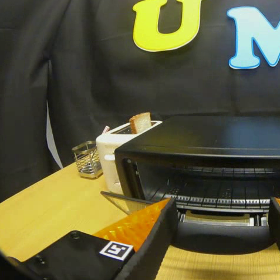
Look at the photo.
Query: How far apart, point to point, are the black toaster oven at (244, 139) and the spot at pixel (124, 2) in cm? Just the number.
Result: 86.8
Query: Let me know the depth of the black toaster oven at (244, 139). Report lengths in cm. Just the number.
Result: 21.0
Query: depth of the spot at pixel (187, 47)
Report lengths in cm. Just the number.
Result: 58.8
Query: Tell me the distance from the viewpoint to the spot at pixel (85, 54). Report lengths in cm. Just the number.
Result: 77.4
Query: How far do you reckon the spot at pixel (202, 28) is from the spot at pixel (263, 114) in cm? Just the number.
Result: 42.7
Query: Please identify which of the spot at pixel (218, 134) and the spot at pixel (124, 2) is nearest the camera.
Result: spot at pixel (218, 134)
